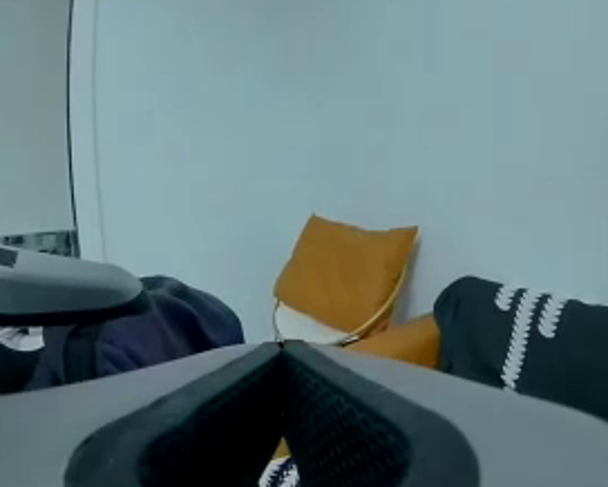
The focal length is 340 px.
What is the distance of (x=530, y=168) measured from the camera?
0.797m

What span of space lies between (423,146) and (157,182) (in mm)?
1086

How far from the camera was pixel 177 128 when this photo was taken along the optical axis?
136.9cm

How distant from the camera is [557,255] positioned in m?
0.777

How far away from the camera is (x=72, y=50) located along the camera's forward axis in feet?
3.505

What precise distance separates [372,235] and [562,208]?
60.5 centimetres

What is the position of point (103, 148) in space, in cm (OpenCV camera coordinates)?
(-83.4, -37.2, 123.0)

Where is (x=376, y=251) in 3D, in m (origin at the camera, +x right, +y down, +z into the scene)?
(0.243, 0.029, 1.133)

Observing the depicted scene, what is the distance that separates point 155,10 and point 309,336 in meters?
1.512

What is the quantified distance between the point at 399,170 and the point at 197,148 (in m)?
0.880

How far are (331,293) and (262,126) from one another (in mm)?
892

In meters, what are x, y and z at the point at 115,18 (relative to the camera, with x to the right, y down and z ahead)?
(-0.819, -0.942, 1.121)

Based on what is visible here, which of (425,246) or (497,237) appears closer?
(497,237)

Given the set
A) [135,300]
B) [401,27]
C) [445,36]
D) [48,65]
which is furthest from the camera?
[48,65]

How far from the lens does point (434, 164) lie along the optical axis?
1.041 m

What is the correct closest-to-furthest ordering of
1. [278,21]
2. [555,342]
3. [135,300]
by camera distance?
1. [135,300]
2. [555,342]
3. [278,21]

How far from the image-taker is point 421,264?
116.7 cm

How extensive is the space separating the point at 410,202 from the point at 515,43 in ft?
1.979

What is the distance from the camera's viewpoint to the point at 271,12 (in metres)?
1.475

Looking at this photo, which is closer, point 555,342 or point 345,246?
point 555,342

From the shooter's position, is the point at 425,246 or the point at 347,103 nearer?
the point at 425,246

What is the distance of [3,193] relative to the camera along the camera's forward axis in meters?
1.181

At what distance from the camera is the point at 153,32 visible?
121.7 centimetres
